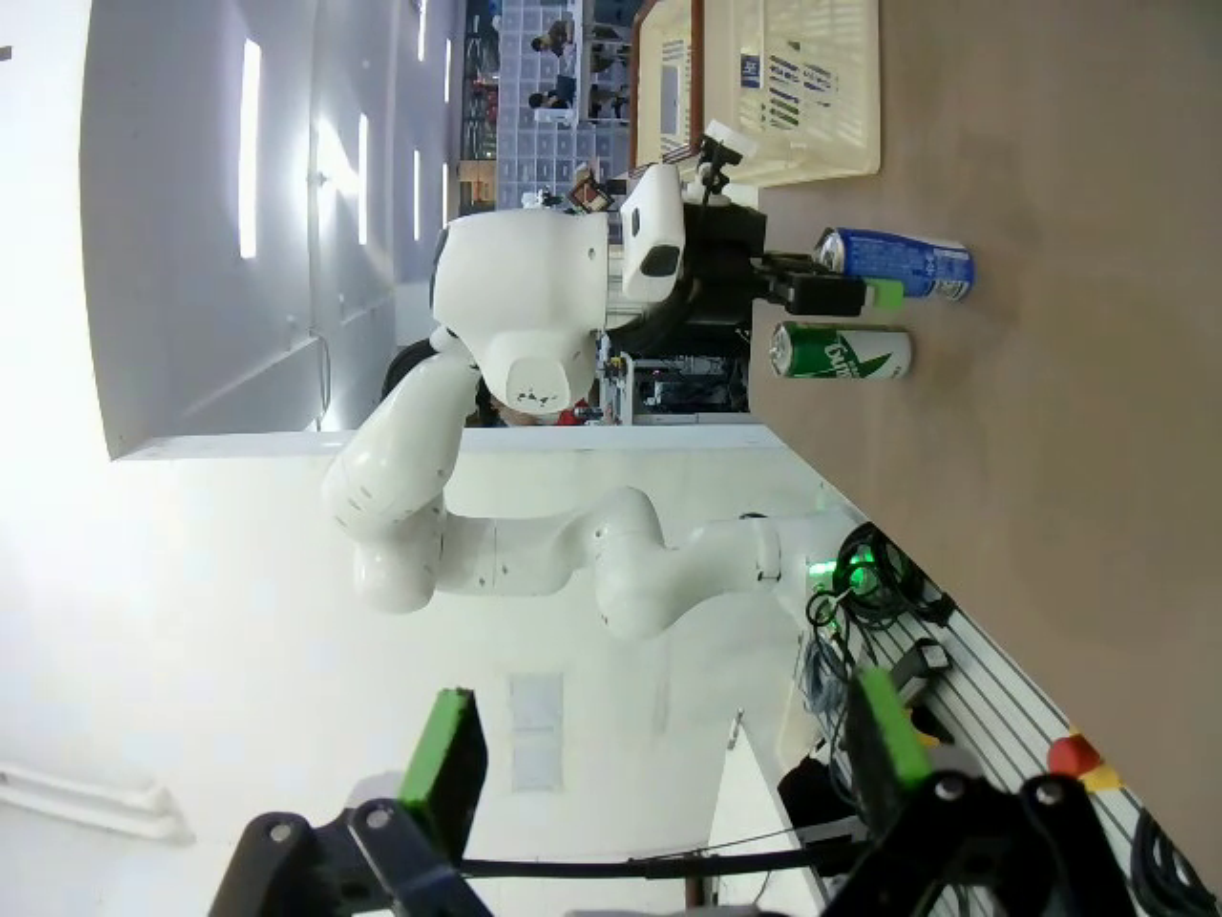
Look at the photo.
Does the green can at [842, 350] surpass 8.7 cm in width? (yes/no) no
